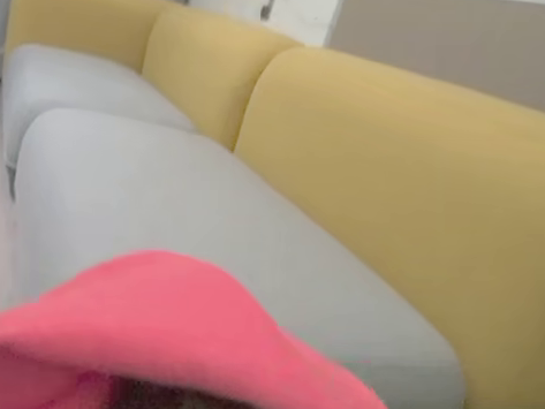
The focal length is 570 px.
1. For the log: distance between the surface at 309,31 and the surface at 491,232?
(A) 3.88 meters (B) 6.62 meters (C) 2.27 meters (D) 1.33 meters
(D)
2. Order the surface at 496,27 and the surface at 530,167 by distance to the camera: which is closest?
(A) the surface at 530,167 (B) the surface at 496,27
(A)
3. Which is the closer of the two, the surface at 440,380 or the surface at 309,31?
(A) the surface at 440,380 (B) the surface at 309,31
(A)
4. If I'm looking through this camera, how far away is the surface at 286,164?
(A) 9.98 meters (B) 5.27 meters (C) 2.78 meters (D) 1.47 meters
(D)
